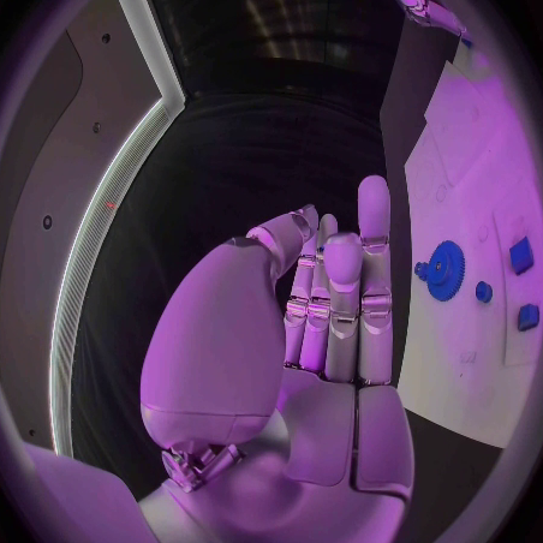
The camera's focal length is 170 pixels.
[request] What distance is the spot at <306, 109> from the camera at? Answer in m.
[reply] 0.817
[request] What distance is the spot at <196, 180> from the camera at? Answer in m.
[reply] 0.794
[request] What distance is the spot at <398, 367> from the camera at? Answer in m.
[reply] 0.205
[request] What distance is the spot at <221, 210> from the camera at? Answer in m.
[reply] 0.707
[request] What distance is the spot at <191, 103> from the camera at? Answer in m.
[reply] 1.130
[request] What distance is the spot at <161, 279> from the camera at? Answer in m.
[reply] 0.679
